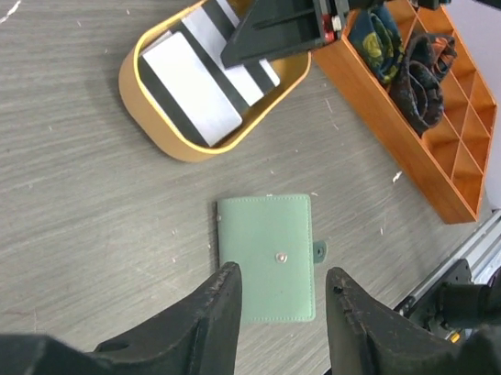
The gripper needs to line up with the pale green folding card holder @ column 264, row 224; what side-to-side move does that take? Answer: 1.7 cm to the left, roughly.
How far does the TCP still need to travel forward to reach the level of the pale green folding card holder? Answer: 13.0 cm ahead.
